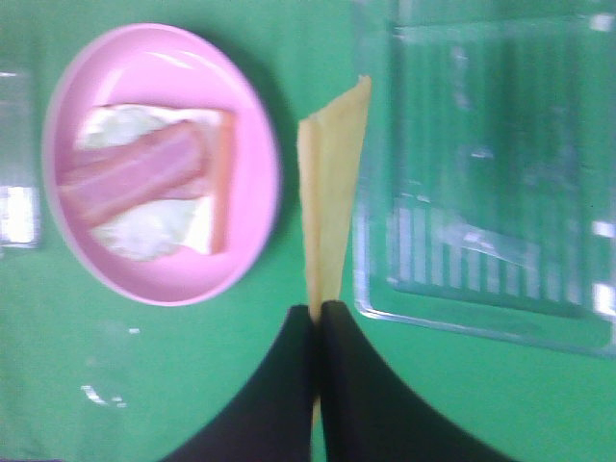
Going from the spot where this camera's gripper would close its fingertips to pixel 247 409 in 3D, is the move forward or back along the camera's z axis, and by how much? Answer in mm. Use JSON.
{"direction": "back", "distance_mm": 46}

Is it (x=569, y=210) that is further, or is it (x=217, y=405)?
(x=217, y=405)

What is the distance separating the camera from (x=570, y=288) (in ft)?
0.928

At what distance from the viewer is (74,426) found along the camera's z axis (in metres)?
0.443

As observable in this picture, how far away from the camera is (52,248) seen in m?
0.439

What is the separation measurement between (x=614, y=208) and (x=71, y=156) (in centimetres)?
38.9

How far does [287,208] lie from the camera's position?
13.71 inches

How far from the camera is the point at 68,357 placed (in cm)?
44.0

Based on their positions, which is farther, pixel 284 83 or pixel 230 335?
pixel 230 335

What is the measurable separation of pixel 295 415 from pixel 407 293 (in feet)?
0.843

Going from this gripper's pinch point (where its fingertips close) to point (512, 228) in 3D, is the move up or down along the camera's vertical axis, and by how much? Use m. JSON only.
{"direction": "up", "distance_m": 0.022}

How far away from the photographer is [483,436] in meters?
0.305

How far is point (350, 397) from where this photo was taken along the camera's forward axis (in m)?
0.078

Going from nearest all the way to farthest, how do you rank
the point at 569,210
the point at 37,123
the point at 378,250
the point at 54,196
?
the point at 569,210
the point at 378,250
the point at 54,196
the point at 37,123

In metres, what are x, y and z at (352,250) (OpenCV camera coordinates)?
(0.031, 0.025, 0.331)

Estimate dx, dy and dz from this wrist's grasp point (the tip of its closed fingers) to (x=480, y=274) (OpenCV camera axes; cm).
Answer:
(10.7, 0.7, 18.0)

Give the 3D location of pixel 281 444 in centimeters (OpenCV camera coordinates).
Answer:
(-0.3, 3.1, 6.4)

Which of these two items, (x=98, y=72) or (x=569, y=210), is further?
(x=98, y=72)

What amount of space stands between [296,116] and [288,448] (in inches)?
11.61

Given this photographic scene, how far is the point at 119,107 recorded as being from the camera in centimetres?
36.8

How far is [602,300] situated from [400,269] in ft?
0.376

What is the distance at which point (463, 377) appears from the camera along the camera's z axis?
1.011 ft

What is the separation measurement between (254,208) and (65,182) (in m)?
0.168

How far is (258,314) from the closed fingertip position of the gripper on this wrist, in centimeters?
24.9

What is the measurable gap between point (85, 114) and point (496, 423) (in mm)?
377

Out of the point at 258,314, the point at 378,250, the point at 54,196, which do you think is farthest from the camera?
the point at 54,196

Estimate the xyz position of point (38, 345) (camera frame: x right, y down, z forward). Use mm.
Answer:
(-252, 122, 454)
